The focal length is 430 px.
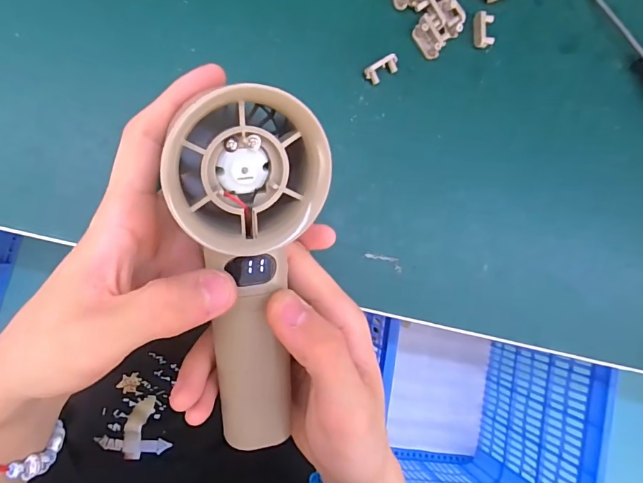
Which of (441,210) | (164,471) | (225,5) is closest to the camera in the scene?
(225,5)

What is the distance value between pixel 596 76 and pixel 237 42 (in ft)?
0.689

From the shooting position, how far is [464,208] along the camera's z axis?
0.261 m

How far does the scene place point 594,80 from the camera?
10.95 inches

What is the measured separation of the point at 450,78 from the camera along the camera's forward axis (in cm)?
25.5

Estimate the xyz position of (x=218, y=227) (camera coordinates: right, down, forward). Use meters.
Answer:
(-0.039, -0.005, 0.155)

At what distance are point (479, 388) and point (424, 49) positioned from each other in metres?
0.962

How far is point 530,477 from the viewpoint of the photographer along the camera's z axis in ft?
2.961

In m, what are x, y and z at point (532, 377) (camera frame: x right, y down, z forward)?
(0.413, 0.272, 0.932)

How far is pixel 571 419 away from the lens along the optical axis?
0.837 meters

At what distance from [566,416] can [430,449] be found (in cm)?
30.2

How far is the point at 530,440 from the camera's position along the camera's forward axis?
0.916m

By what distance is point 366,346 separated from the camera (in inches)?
7.95

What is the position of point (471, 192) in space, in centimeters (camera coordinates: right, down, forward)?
(8.3, -2.8, 26.2)

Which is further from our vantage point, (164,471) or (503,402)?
(503,402)

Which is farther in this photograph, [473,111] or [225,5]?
[473,111]

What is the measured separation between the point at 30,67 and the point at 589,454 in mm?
952

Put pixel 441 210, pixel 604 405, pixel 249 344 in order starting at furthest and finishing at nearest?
pixel 604 405
pixel 441 210
pixel 249 344

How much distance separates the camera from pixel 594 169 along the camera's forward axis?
10.91 inches

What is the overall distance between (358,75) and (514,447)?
0.950m

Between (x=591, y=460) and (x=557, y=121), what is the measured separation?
2.462ft

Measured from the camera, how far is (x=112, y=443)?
0.294m

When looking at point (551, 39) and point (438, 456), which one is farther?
point (438, 456)
